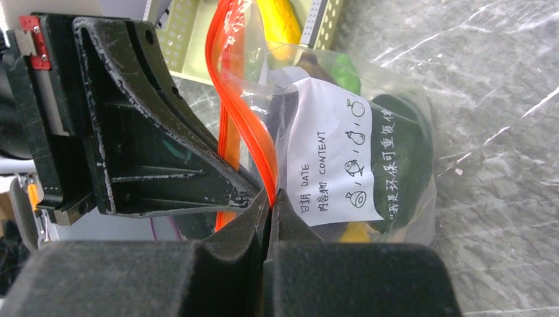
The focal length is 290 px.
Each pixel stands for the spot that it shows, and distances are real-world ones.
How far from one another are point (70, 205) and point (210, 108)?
35.1 centimetres

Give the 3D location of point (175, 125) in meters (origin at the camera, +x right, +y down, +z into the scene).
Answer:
(-0.057, -0.017, 0.149)

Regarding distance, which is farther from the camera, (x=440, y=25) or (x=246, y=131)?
(x=440, y=25)

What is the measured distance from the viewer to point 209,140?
0.166 m

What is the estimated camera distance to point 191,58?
19.72 inches

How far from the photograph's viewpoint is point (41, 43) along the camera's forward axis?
0.370 feet

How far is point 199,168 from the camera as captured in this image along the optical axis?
16.1 cm

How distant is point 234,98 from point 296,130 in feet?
0.122

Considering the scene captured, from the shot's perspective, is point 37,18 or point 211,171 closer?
point 37,18

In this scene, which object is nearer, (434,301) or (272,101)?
(434,301)

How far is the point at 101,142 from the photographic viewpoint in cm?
13.8

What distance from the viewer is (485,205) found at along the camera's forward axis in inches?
11.30

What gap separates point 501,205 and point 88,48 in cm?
35.2

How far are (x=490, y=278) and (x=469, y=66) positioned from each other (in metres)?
0.217

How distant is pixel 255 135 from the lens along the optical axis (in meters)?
0.136

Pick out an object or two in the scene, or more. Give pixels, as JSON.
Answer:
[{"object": "clear crinkly plastic zip-top bag", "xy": [329, 158]}]

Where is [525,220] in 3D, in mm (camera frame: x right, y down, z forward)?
(231, 60, 271)

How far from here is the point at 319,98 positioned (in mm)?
161
